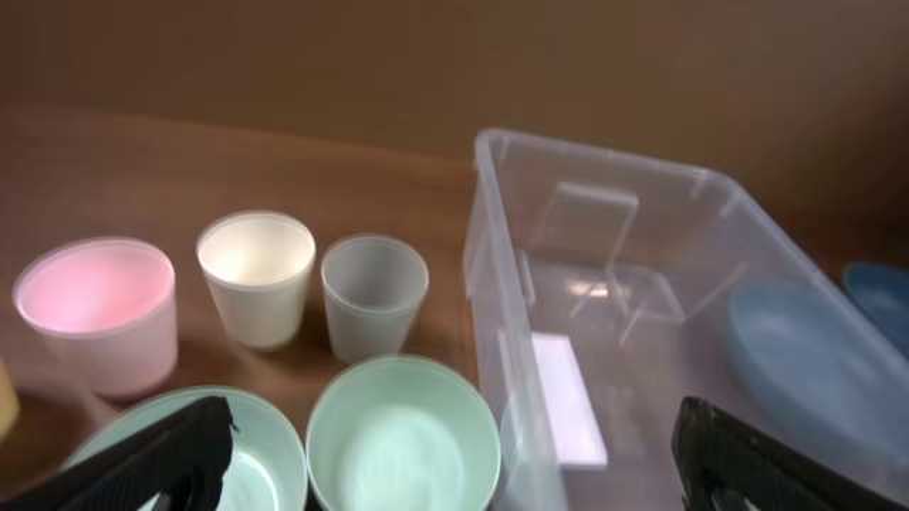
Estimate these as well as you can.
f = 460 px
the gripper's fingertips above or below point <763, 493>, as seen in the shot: above
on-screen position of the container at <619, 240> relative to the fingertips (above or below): above
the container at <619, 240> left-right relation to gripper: right
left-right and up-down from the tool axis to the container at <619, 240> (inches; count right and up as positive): (7.0, -5.2)
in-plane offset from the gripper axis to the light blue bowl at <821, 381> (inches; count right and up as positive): (11.3, -6.8)
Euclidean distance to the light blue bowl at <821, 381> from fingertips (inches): 15.5
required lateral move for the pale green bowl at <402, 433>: left
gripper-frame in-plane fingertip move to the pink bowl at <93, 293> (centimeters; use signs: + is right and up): (-24.0, -8.2)
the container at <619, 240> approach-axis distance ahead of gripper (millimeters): 388
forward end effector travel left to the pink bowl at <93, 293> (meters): 0.190
